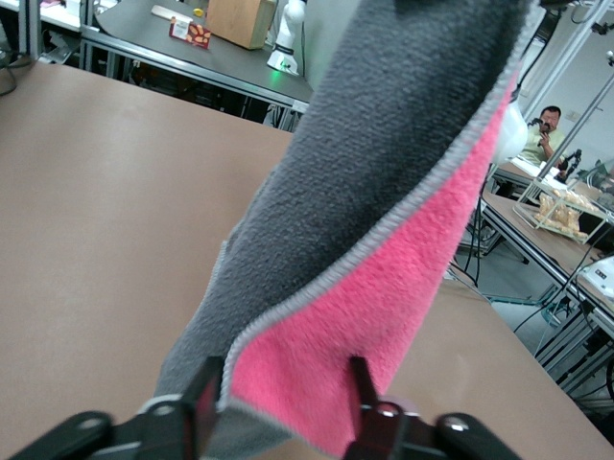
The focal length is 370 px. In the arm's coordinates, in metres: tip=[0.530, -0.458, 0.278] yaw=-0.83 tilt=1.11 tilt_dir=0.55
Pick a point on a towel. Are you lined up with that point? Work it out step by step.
Towel: pixel (331, 265)
Going straight down, the gripper lands at: (286, 374)
Error right in the picture ≈ -0.002 m
Error up in the picture ≈ 0.006 m
Picture right, in the arm's axes = (cos(yaw), sin(yaw)) = (cos(-0.83), sin(-0.83)) = (0.675, -0.738)
Picture up, in the arm's axes = (-sin(yaw), cos(yaw)) = (0.738, 0.675)
Move = error right × picture right + error up × picture up = -0.002 × (0.675, -0.738) + 0.006 × (0.738, 0.675) = (0.003, 0.006) m
Target = tip + move = (0.530, -0.458) + (0.003, 0.006) = (0.533, -0.452) m
Distance to move = √(0.003² + 0.006²) = 0.007 m
Lined up (within 0.02 m)? 0.007 < 0.02, so yes
